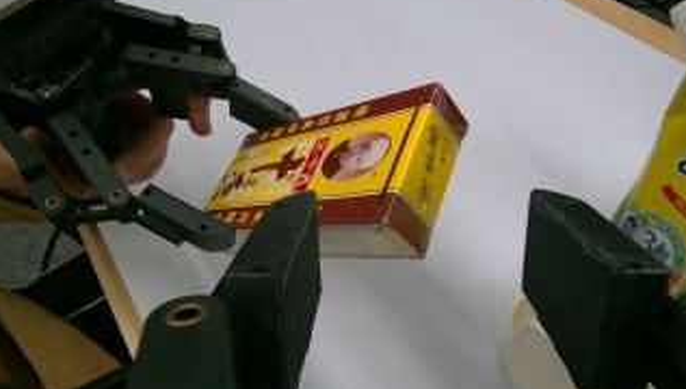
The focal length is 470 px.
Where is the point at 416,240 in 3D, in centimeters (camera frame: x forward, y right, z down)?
(15.1, 2.4, 1.5)

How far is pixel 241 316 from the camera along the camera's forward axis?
0.071 m

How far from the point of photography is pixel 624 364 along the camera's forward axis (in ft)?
0.234

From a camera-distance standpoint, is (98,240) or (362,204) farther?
(98,240)

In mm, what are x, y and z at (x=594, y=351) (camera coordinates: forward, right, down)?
(72, 40, 25)

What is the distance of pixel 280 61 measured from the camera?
46.5cm

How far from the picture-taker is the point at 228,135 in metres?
0.410

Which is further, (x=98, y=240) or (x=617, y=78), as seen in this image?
(x=617, y=78)

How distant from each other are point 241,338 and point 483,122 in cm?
36.0

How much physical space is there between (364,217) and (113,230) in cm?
27.3

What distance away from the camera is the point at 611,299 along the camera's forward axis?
6.8 centimetres

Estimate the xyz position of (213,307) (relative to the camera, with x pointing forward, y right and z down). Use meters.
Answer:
(0.068, -0.018, 0.016)

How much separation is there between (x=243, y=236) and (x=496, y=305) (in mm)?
179

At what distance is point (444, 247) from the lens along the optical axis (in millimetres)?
325

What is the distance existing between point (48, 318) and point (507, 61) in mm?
436

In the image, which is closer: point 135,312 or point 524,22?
point 135,312

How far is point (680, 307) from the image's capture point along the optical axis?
63 mm

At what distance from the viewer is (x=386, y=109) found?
0.178 m

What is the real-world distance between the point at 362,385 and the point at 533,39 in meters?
0.372

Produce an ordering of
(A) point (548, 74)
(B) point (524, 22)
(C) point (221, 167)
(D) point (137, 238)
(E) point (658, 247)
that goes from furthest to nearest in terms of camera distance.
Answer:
(B) point (524, 22), (A) point (548, 74), (C) point (221, 167), (D) point (137, 238), (E) point (658, 247)

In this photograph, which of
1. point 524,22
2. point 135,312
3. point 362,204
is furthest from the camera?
point 524,22

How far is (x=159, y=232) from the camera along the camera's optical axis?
0.663ft

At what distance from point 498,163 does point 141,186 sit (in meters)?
0.281
